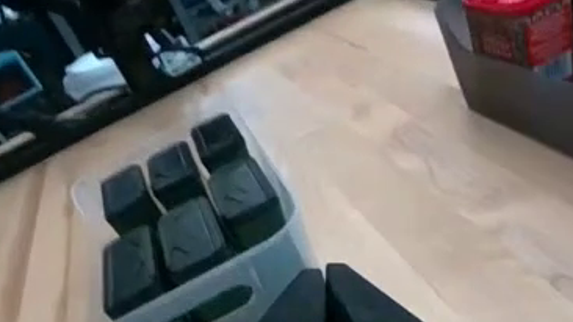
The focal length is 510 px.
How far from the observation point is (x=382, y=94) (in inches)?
19.24

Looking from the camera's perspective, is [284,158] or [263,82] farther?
[263,82]

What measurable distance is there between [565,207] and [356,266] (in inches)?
4.96

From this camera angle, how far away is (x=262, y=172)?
28.2 cm

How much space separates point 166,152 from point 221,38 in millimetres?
492

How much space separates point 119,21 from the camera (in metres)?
0.67

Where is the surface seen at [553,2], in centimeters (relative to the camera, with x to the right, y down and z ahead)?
(16.9, -10.0, 33.0)

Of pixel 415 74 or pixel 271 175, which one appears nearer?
pixel 271 175

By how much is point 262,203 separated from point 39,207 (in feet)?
1.42

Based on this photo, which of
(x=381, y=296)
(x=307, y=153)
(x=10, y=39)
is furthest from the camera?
(x=10, y=39)

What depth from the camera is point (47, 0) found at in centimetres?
74.8

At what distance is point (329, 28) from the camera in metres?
0.70

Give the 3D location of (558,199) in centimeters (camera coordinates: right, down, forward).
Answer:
(16.0, 2.3, 29.8)

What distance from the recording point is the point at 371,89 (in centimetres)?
50.7

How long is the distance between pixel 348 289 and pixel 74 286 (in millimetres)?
385

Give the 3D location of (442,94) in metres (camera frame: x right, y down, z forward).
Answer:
(0.135, -0.057, 0.447)

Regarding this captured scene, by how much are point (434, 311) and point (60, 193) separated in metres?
0.48

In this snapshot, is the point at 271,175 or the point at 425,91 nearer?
the point at 271,175

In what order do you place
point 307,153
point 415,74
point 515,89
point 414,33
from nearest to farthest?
point 515,89 → point 307,153 → point 415,74 → point 414,33

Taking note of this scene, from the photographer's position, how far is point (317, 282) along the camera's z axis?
9.3 centimetres

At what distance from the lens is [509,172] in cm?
33.3

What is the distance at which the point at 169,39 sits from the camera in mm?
816

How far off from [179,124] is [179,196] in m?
0.33
